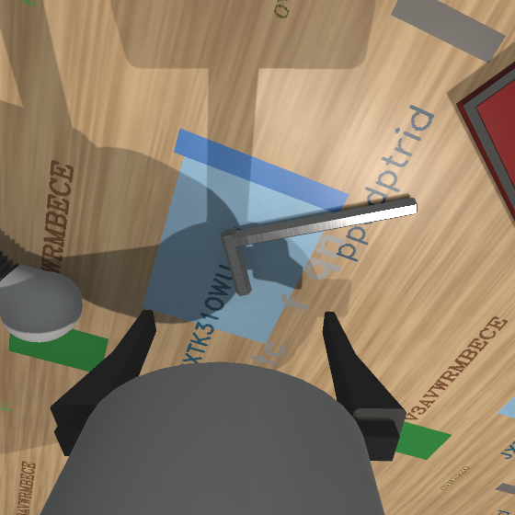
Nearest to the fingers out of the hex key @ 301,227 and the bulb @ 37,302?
The hex key
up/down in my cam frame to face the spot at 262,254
Up
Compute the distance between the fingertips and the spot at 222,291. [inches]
1.2 inches
